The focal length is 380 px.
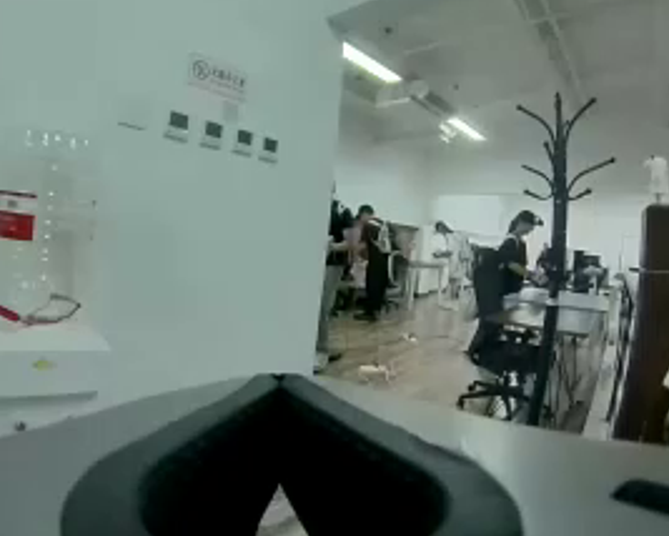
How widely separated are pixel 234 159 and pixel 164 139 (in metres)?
0.263

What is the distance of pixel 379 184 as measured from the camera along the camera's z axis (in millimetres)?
4305

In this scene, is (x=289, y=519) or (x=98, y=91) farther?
(x=289, y=519)

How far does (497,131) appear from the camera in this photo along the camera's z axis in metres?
4.634

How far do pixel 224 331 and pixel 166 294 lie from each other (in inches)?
10.42

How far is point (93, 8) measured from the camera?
749 millimetres

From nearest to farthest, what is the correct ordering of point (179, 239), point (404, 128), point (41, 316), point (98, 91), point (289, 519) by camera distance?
point (41, 316) < point (98, 91) < point (179, 239) < point (289, 519) < point (404, 128)

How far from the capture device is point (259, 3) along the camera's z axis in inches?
45.87

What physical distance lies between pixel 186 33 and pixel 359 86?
3309 millimetres

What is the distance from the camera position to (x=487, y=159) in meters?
4.757

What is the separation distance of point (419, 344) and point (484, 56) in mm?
3240

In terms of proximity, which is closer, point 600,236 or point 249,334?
point 249,334

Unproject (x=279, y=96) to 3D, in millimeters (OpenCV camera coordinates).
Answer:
(-199, -646, 1311)

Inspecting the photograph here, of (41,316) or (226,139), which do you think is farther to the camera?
(226,139)

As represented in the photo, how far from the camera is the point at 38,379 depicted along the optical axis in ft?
2.036

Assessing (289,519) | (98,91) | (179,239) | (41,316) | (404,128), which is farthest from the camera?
(404,128)

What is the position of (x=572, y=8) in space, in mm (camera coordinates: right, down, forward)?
(2318, -2271, 2765)

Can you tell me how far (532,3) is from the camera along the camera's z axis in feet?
9.007

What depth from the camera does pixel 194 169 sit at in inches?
43.17

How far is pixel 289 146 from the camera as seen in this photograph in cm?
138.4

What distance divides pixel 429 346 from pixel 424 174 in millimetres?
2158

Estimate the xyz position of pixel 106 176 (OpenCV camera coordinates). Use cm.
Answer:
(-62.0, -23.5, 89.1)

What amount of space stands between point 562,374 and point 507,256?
3.155 ft
